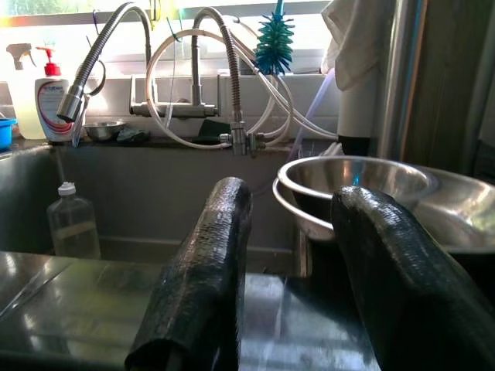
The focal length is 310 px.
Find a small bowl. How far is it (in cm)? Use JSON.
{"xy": [100, 131], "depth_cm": 65.9}
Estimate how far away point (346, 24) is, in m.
0.457
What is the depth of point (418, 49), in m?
0.326
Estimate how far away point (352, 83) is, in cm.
45.7
